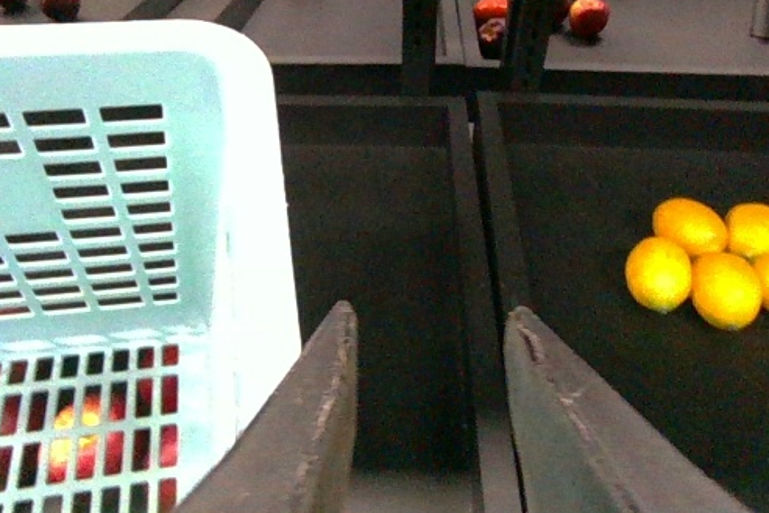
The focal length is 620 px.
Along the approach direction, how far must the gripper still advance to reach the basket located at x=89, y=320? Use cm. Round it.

~20 cm.

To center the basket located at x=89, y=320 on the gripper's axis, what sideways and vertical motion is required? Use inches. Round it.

7 in left, 7 in down.

